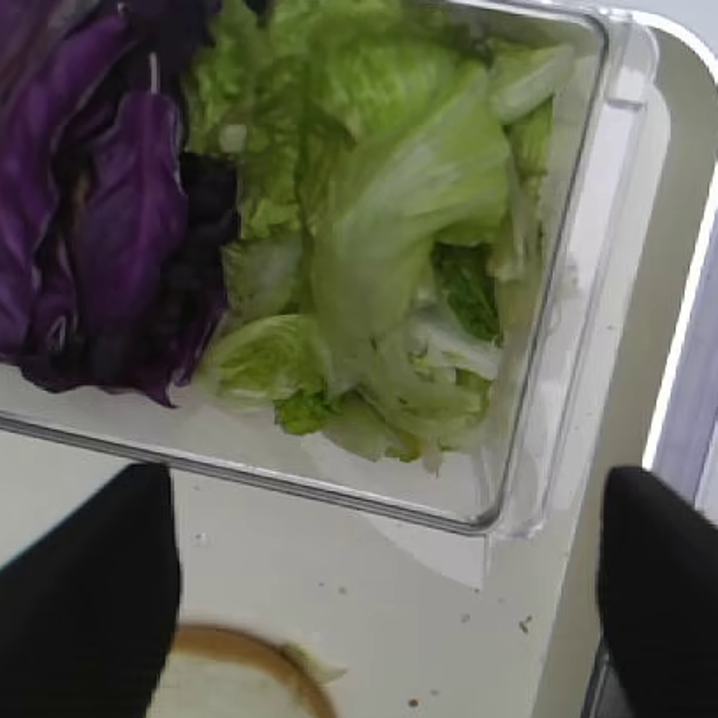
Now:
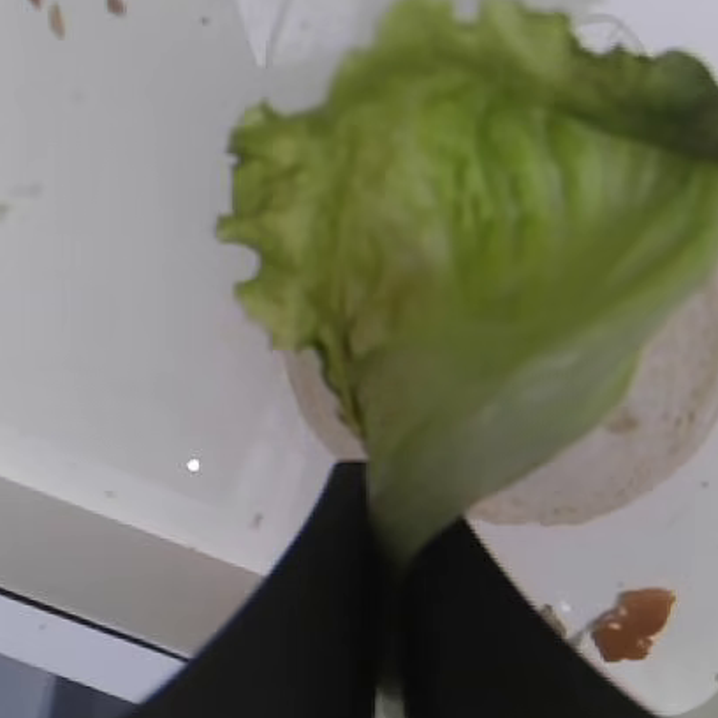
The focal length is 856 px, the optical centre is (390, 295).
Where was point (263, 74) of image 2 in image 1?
hidden
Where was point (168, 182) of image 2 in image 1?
out of view
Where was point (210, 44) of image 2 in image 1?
out of view
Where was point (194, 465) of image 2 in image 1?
out of view
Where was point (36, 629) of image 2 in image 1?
out of view
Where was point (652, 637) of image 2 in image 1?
out of view
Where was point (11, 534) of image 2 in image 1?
out of view
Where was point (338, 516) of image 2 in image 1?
on the gripper
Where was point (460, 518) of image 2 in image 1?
on the gripper
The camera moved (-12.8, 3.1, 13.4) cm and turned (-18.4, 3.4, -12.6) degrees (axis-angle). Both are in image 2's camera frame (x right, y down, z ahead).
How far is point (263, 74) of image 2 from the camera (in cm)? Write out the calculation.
Match in image 1: hidden, so can't triangulate
Estimated depth ≈ 16.8 cm
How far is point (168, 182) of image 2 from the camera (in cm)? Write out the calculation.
Match in image 1: out of view, so can't triangulate
Estimated depth ≈ 17.9 cm
